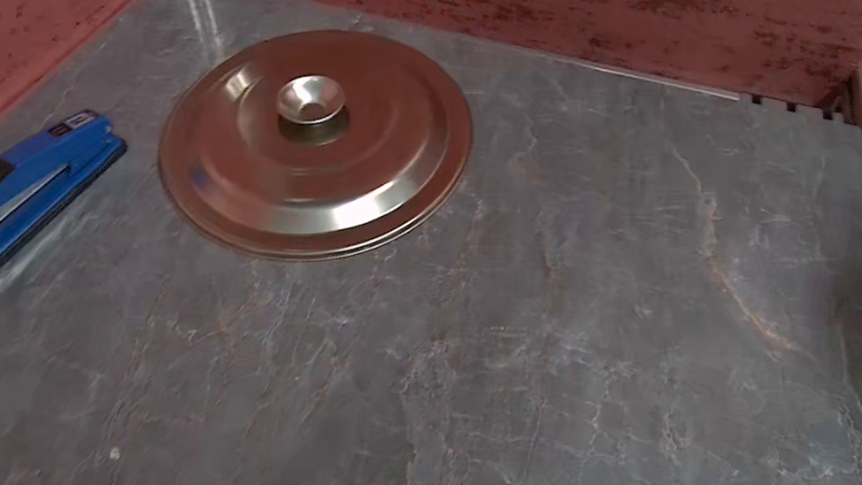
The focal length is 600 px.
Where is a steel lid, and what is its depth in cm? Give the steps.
Location: (312, 154)
Opposite edges: (160, 145), (469, 145)
Apparent span = 469 − 160 = 309 px
Real span ≈ 25.9 cm
Distance = focal length × real span / apparent span = 600 × 25.9 / 309 = 50.3 cm
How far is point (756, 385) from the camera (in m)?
0.368
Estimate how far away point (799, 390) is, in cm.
36.5
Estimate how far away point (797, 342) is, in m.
0.385
